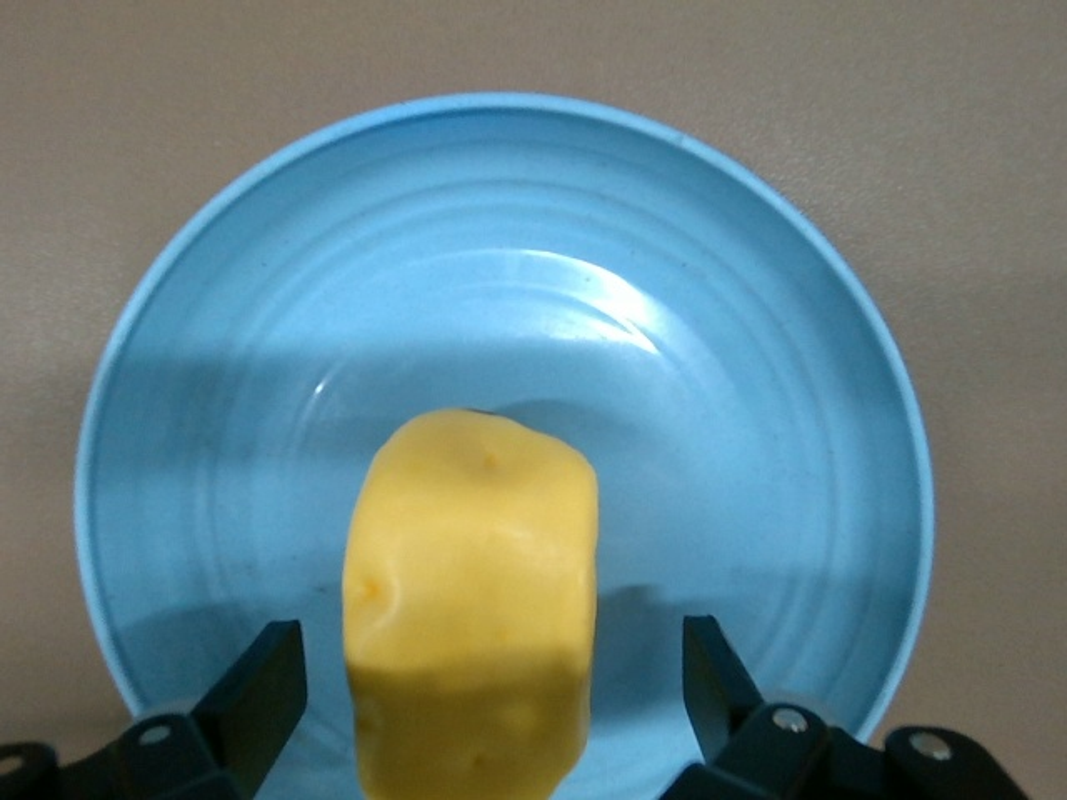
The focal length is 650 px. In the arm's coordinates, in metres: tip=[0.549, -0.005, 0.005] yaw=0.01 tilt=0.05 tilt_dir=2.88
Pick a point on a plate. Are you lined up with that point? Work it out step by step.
Plate: at (557, 265)
Where the gripper would land: (494, 637)
Offset right in the picture ≈ 0.017 m
Offset up in the picture ≈ 0.093 m
Picture right, in the arm's axes = (cos(yaw), sin(yaw)) = (cos(0.01), sin(0.01)) = (1.000, 0.010)
Picture up, in the arm's axes = (-sin(yaw), cos(yaw)) = (-0.010, 1.000)
Move = offset right × picture right + offset up × picture up = 0.017 × (1.000, 0.010) + 0.093 × (-0.010, 1.000) = (0.016, 0.093) m
Target = tip + move = (0.549, -0.005) + (0.016, 0.093) = (0.565, 0.088) m
Distance to move = √(0.016² + 0.093²) = 0.094 m
Lined up (within 0.02 m)? 0.094 ≥ 0.02, so no
